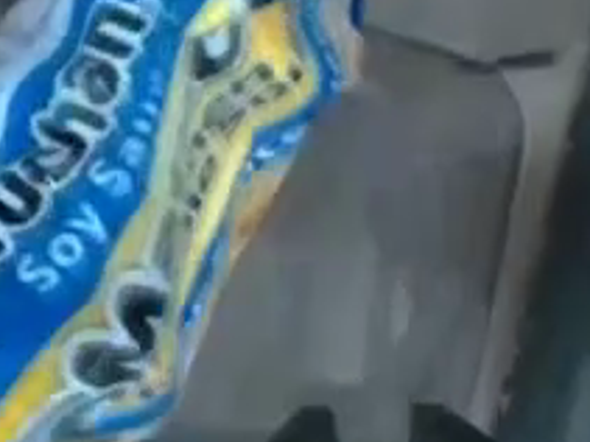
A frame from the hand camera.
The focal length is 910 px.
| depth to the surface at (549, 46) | 28.6 centimetres. |
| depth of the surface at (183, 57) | 11.1 centimetres. |
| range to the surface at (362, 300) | 25.8 centimetres. |
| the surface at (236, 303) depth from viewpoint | 23.7 centimetres. |
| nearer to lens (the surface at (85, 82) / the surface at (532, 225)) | The surface at (85, 82). |
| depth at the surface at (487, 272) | 28.1 centimetres. |
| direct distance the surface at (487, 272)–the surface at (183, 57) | 18.8 centimetres. |
